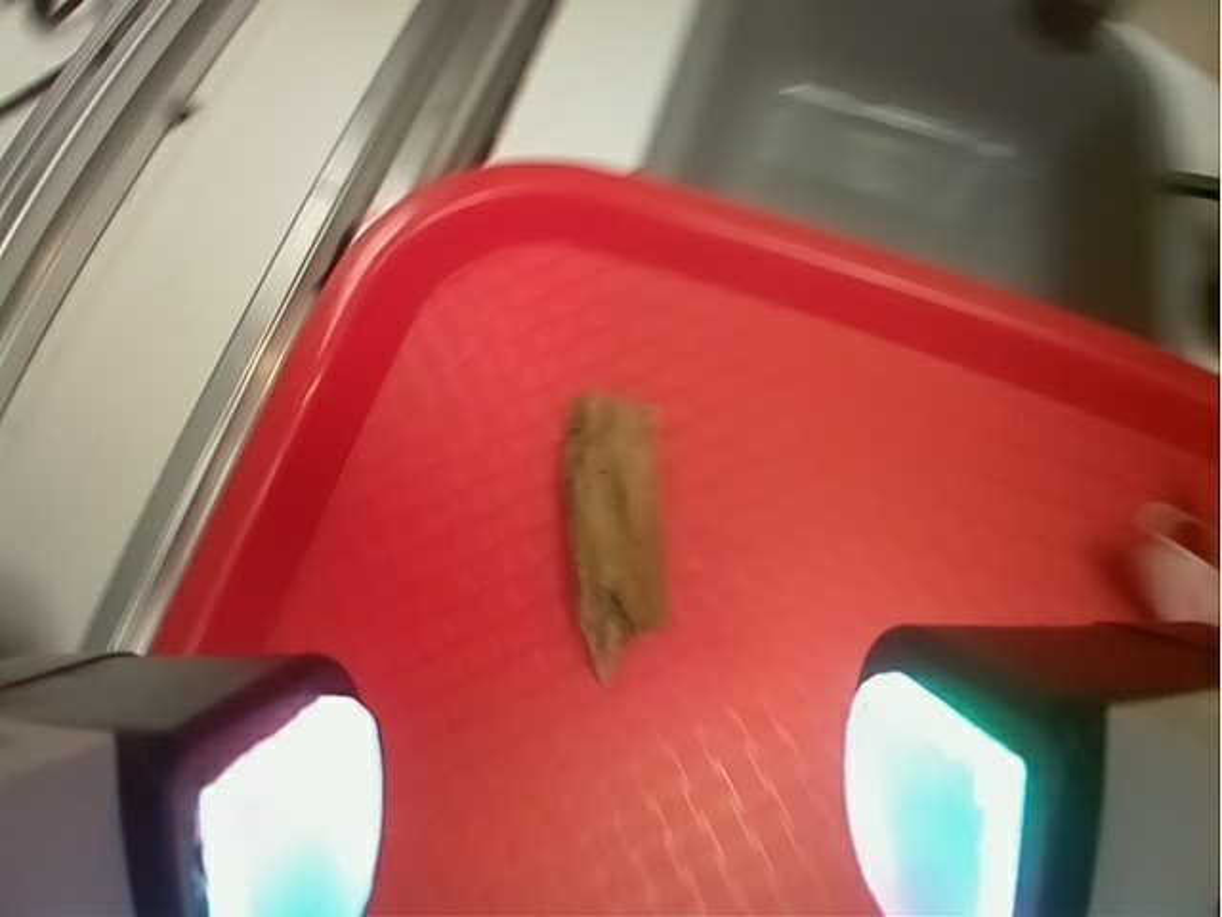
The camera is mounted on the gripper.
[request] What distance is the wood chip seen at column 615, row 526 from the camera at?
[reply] Around 15.6 cm.
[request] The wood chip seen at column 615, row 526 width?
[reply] About 2.3 cm, judging by the image.
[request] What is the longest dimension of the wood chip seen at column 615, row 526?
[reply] Maybe 6.4 cm.
